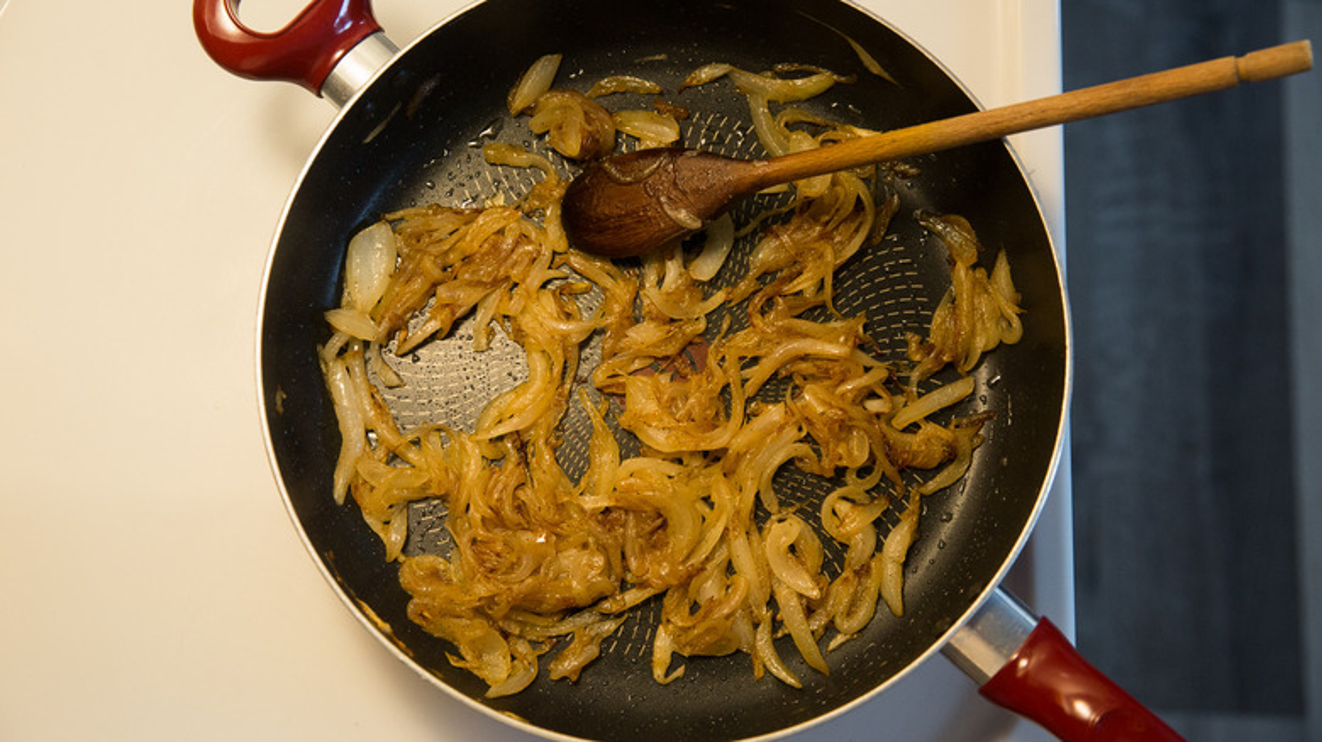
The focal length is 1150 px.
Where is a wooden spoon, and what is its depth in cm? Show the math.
Position in the image: (714, 183)
Opposite edges: (561, 214), (1309, 51)
Span in the image = √((1309 - 561)² + (214 - 51)²) = 766 px
True span ≈ 28.8 cm
Distance from the camera = focal length · true span / span in the image = 1150 · 28.8 / 766 = 43.2 cm
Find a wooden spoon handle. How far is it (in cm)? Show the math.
Position in the image: (1041, 112)
Opposite edges: (751, 178), (1310, 51)
Span in the image = √((1310 - 751)² + (178 - 51)²) = 573 px
True span ≈ 19.0 cm
Distance from the camera = focal length · true span / span in the image = 1150 · 19.0 / 573 = 38.1 cm
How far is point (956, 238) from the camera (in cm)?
46.5
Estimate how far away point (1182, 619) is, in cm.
61.5
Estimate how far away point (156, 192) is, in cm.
47.4
